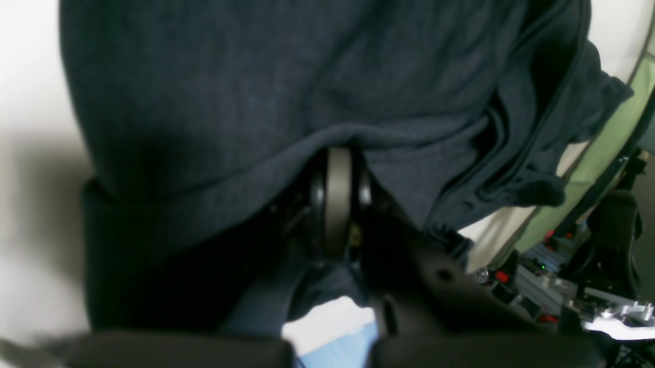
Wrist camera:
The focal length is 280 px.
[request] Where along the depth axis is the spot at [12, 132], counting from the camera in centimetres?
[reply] ~7.5 cm.
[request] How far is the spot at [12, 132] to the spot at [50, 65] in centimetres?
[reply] ~2.3 cm.
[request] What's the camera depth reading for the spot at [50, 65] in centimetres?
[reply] ~7.0 cm.
